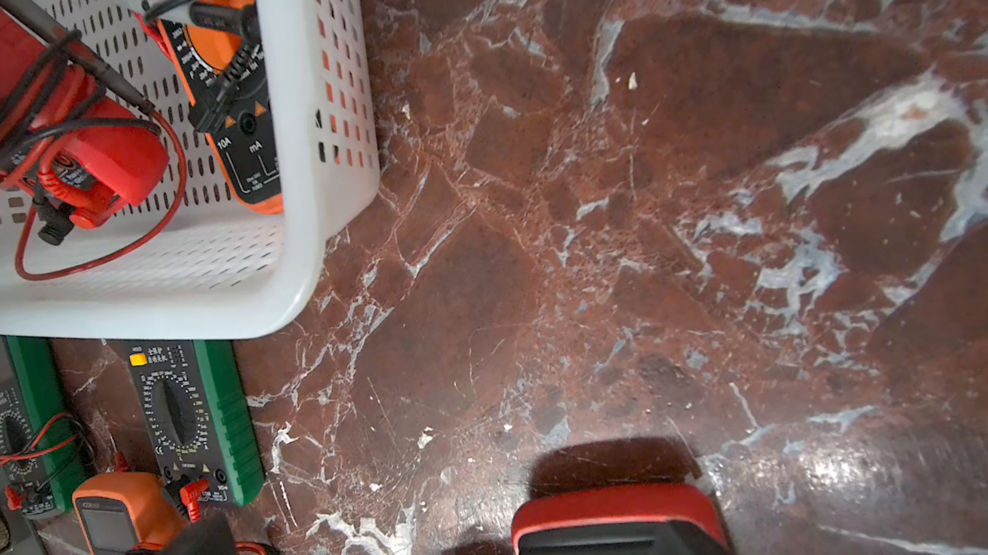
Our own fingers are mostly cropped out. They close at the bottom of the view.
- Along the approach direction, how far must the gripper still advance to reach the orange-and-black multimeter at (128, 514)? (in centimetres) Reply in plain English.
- Roughly 15.5 cm ahead of the tips.
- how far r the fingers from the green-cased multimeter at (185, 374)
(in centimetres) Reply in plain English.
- About 25.6 cm from the green-cased multimeter at (185, 374).
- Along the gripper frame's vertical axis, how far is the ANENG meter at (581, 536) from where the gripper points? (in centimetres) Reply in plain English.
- The up/down move of the end effector in its own frame that lines it up with the ANENG meter at (581, 536) is 9.1 cm down.
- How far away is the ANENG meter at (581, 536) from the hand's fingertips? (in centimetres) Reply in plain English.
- Close to 12.8 cm.
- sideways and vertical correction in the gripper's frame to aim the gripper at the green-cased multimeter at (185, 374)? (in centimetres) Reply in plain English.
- Aligning the claw with the green-cased multimeter at (185, 374) in gripper coordinates takes 16.6 cm to the left and 9.3 cm down.
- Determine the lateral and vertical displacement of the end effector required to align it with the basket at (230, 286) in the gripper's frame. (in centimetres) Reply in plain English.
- Adjust 7.5 cm to the left and 1.5 cm up.
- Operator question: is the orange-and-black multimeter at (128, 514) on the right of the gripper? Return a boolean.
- false
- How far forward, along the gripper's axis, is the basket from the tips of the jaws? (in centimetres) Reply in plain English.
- The basket: 7.8 cm.
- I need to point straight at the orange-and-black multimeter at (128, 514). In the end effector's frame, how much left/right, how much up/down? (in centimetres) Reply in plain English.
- The sideways and vertical offset from the gripper's axis to the orange-and-black multimeter at (128, 514) is 22.4 cm to the left and 19.5 cm down.
